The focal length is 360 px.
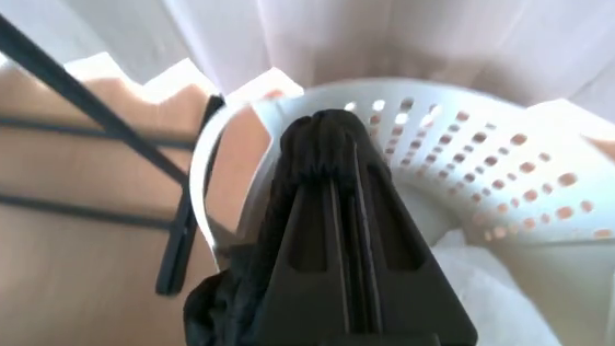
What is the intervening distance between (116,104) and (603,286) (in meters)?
0.886

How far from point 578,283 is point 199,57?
0.650 meters

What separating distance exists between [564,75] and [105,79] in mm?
901

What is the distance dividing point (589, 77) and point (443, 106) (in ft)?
0.998

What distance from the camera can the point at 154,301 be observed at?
0.641 metres

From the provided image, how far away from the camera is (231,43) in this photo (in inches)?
24.84

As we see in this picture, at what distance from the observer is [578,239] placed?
1.312 ft

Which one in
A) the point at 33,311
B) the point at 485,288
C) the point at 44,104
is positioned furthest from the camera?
the point at 44,104

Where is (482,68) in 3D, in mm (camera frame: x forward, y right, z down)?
(559, 279, -167)

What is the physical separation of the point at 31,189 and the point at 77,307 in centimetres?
26.6

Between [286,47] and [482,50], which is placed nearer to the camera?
[482,50]

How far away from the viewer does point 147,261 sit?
667mm

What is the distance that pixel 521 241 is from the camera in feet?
1.592

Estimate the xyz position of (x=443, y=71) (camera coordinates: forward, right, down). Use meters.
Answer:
(0.581, 0.225, -0.167)

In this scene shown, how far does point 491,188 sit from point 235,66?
0.500 m

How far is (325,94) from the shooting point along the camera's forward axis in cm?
38.7

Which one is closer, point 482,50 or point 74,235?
point 482,50

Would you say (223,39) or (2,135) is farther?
(2,135)

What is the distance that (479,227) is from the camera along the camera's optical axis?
568mm

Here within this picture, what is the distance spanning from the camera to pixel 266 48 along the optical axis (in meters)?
0.688

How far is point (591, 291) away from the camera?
368 mm

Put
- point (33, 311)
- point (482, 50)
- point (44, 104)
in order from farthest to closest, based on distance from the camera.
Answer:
point (44, 104)
point (33, 311)
point (482, 50)

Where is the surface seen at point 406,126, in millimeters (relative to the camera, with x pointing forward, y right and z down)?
(477, 134, -63)
